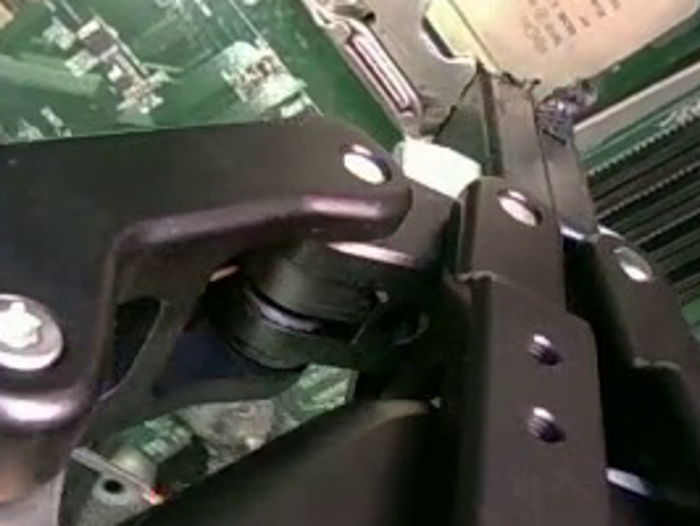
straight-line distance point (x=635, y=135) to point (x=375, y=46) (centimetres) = 5
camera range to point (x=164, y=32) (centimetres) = 19
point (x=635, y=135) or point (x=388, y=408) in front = point (x=388, y=408)
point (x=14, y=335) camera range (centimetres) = 7
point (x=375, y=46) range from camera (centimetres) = 19
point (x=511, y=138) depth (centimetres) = 14
